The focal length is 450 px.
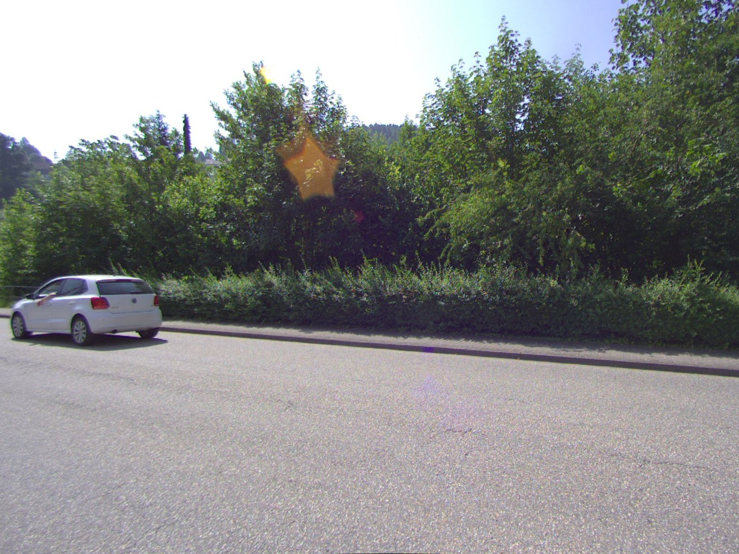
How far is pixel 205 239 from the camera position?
16047 mm

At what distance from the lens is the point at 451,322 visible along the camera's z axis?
10134 millimetres

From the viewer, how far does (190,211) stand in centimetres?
1690

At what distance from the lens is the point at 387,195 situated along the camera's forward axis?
524 inches

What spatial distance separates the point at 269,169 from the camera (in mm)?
14120

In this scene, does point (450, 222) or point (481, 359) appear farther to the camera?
point (450, 222)

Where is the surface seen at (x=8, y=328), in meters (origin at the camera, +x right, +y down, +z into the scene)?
(-9.16, 1.25, 12.04)

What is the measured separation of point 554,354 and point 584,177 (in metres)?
3.92

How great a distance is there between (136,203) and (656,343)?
17.4 metres

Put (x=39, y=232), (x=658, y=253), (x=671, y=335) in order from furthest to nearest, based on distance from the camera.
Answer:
1. (x=39, y=232)
2. (x=658, y=253)
3. (x=671, y=335)

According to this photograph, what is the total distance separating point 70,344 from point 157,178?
11720 mm

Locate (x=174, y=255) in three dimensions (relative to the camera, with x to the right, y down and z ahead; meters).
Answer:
(-7.38, -0.77, 17.66)

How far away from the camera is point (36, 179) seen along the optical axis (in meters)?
20.8

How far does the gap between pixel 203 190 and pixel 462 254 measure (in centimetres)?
1019

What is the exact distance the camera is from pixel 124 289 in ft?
31.2

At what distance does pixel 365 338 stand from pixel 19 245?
70.7 ft

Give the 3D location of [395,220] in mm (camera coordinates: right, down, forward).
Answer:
(763, -1562, 13033)

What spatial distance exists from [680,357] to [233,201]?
1379cm

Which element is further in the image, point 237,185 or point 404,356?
point 237,185

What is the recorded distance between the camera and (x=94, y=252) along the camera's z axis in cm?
1933

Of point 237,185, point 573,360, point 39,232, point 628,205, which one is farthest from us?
point 39,232

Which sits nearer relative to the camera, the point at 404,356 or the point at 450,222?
the point at 404,356

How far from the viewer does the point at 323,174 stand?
1335 centimetres
